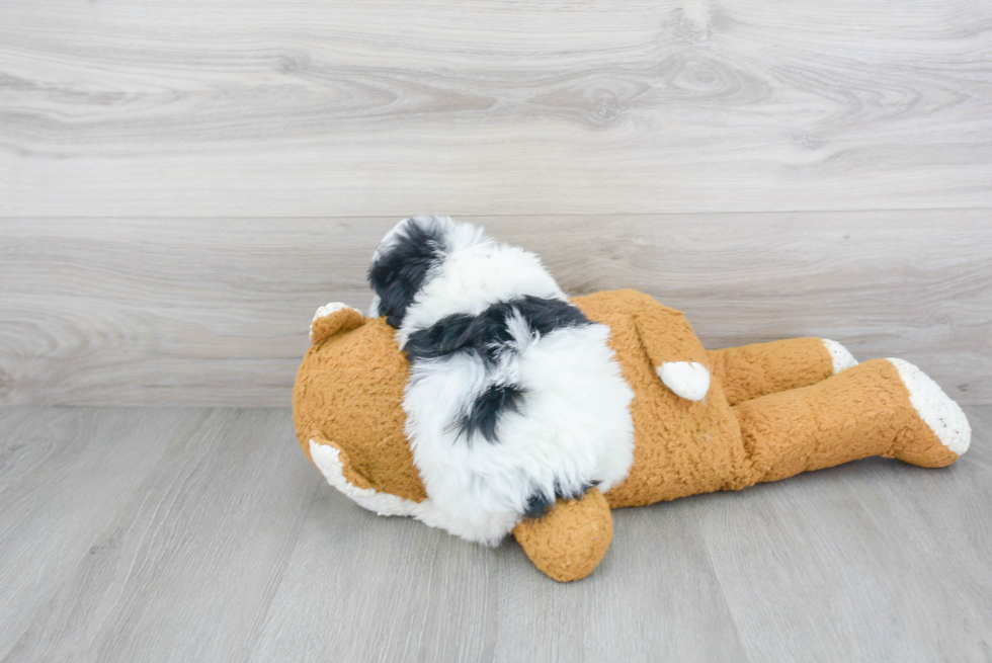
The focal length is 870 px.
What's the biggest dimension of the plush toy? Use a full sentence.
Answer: Based on the photo, the length of the plush toy is estimated at 50.0 cm.
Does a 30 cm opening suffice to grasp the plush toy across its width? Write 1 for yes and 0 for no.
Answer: 1
